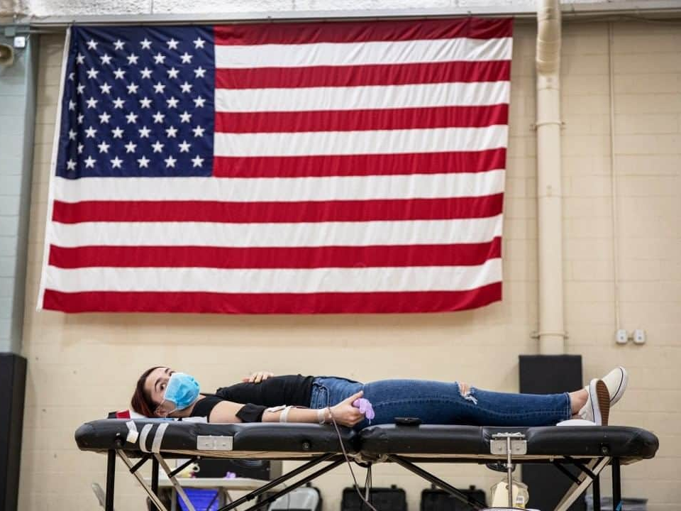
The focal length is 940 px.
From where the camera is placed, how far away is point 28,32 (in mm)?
7148

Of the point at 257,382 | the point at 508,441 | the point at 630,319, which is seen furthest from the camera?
the point at 630,319

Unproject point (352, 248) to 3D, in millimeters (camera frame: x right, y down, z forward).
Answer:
(88, -53, 6693)

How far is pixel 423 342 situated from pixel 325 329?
702 millimetres

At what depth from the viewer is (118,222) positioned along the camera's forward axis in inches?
271

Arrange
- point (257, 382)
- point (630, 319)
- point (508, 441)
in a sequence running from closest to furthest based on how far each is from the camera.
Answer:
point (508, 441) → point (257, 382) → point (630, 319)

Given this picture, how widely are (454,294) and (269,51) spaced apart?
227cm

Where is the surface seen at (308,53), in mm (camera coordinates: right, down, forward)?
(-240, -1502, 6978)

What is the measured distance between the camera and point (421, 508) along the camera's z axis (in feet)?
20.9

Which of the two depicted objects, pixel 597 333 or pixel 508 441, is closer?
pixel 508 441

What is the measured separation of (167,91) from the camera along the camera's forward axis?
705cm

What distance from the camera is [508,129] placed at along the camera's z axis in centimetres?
682

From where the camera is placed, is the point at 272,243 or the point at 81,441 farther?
the point at 272,243

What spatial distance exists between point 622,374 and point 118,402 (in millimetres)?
4183

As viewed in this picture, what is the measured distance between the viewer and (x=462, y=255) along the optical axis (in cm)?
661

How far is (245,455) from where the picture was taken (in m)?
3.41

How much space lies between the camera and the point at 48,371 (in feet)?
22.6

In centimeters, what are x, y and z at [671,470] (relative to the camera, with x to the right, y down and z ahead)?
(225, 146, 641)

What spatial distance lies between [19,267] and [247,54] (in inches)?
91.2

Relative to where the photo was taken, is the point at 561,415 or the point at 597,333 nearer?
the point at 561,415

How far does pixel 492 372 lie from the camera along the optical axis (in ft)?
21.7

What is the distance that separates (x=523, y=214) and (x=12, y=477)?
4121mm

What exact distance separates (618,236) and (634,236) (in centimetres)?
11
